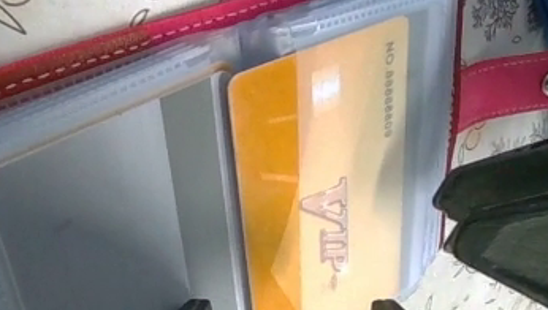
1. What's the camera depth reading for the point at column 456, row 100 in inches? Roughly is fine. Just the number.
8
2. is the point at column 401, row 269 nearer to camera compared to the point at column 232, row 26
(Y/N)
N
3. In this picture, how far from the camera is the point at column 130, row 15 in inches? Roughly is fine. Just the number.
5
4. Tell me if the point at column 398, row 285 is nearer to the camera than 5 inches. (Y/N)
N
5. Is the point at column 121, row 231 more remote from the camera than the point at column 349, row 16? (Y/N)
N
